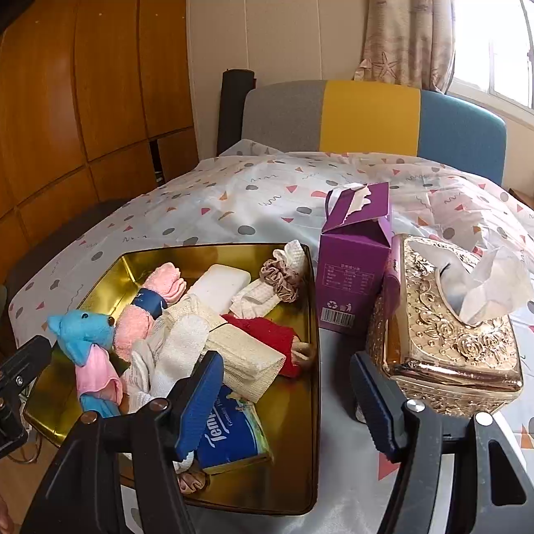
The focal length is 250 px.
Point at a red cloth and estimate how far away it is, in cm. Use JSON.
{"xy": [266, 333], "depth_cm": 22.1}
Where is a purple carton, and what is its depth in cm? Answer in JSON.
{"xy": [354, 262], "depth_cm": 20.8}
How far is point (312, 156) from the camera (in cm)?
83.7
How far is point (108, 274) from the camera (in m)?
0.291
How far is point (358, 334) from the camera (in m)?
0.260
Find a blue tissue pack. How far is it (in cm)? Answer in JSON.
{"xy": [234, 432], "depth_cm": 16.0}
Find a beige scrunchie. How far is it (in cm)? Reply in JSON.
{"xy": [281, 275], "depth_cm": 27.7}
